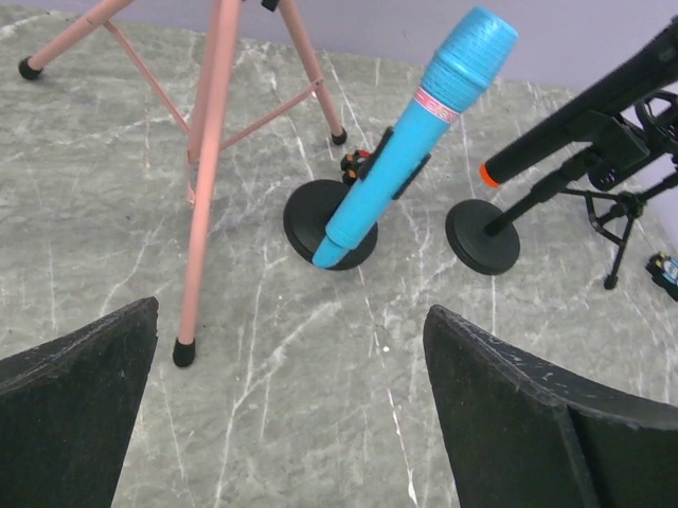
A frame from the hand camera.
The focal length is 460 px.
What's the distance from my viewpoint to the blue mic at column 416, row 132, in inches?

Seen from the camera, the blue mic at column 416, row 132 lies at a depth of 13.4 inches.

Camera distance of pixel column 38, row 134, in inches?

The z-distance from the camera to pixel column 38, row 134 is 17.7 inches.

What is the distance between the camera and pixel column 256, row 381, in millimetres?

Pixel column 256, row 381 lies at roughly 431 millimetres from the camera.

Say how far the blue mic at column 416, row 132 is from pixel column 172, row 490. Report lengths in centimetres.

The straight-line distance between the blue mic at column 416, row 132 and pixel column 172, row 490 is 34.5 centimetres.

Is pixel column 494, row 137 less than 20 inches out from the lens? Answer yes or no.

no

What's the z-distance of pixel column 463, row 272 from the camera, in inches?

Pixel column 463, row 272 has a depth from the camera of 23.3 inches.

